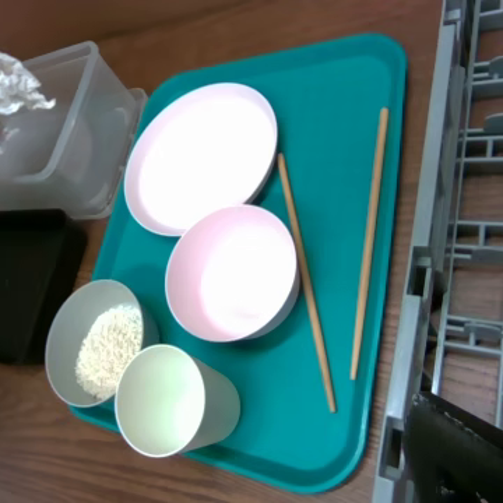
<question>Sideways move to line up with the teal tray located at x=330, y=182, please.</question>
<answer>I'd say 12.9 cm right.</answer>
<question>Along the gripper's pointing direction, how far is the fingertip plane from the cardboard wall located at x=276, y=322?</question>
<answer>There isn't a cardboard wall in this view.</answer>
